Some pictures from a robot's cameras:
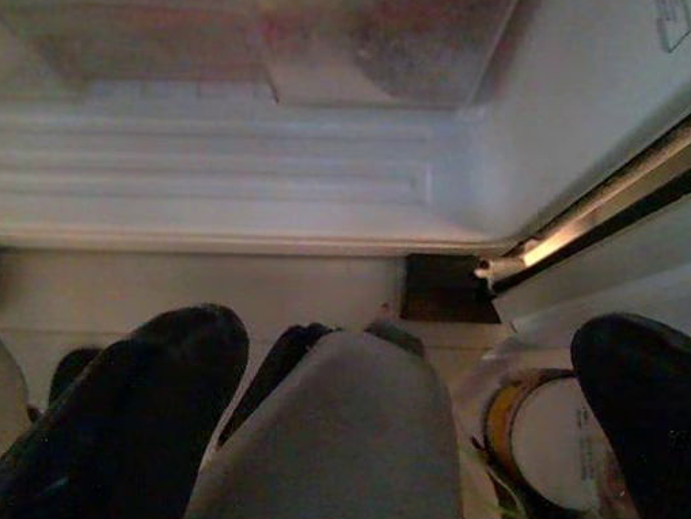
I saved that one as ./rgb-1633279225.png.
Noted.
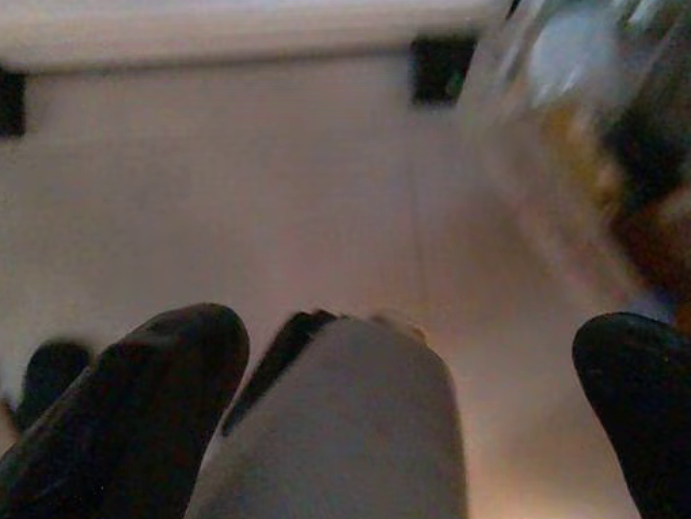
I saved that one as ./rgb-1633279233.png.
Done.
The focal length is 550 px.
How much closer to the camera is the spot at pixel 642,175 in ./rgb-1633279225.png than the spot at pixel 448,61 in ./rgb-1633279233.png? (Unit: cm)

31.7

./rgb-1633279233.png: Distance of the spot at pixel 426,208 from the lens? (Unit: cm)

54.3

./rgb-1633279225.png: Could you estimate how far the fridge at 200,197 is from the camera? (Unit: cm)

43.2

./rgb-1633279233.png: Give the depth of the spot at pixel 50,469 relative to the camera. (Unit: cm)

5.7

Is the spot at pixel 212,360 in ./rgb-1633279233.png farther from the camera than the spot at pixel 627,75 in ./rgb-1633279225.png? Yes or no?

no

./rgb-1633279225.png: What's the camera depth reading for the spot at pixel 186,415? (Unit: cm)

8.2

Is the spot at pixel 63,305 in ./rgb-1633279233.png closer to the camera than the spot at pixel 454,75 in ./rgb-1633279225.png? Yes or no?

no

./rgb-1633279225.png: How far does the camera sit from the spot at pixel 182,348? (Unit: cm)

8.1

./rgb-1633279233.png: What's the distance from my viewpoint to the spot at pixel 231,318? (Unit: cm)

10.3

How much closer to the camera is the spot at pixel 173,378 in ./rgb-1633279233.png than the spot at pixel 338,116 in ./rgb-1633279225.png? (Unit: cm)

34.2

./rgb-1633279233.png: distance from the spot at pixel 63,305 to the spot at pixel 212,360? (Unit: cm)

50.6

